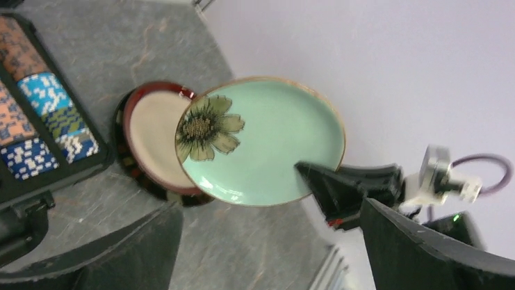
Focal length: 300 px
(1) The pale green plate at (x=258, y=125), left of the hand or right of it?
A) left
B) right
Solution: A) left
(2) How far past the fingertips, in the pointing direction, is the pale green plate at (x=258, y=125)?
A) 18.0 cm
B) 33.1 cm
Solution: A) 18.0 cm
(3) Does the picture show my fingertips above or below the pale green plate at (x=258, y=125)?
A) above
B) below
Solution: B) below
